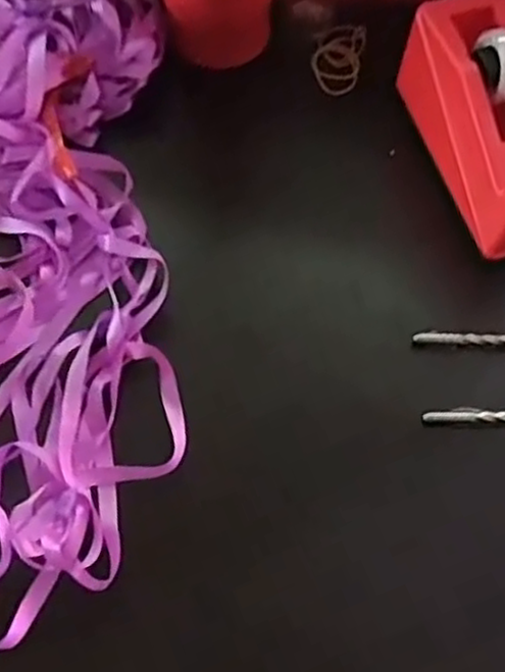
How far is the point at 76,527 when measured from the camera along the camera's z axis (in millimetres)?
369

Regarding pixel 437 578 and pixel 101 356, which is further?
pixel 437 578

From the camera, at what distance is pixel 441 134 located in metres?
0.48

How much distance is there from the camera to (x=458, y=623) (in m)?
0.47

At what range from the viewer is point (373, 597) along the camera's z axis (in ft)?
1.65

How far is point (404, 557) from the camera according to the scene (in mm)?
493

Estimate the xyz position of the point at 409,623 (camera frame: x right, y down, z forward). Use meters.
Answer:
(0.108, 0.197, 0.485)

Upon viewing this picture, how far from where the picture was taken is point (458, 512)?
47.6cm

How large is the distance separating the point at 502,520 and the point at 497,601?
0.05 metres

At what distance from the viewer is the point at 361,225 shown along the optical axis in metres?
0.57

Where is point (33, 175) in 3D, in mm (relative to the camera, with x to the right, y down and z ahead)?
(-132, -94, 458)

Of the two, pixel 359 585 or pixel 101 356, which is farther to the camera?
pixel 359 585

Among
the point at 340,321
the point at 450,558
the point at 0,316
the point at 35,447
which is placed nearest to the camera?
the point at 35,447

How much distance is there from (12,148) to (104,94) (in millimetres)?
76

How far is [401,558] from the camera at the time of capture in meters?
0.49

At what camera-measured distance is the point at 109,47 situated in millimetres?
500

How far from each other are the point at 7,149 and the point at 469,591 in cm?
40.2

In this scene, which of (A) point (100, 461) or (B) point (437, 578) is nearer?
(A) point (100, 461)

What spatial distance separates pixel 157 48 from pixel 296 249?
0.18 m

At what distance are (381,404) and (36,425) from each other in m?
0.23

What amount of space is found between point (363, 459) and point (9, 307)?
25.7cm

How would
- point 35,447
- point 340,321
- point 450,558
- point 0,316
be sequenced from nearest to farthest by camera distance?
point 35,447 < point 0,316 < point 450,558 < point 340,321

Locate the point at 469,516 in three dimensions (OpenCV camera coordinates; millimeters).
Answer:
(142, 118, 471)
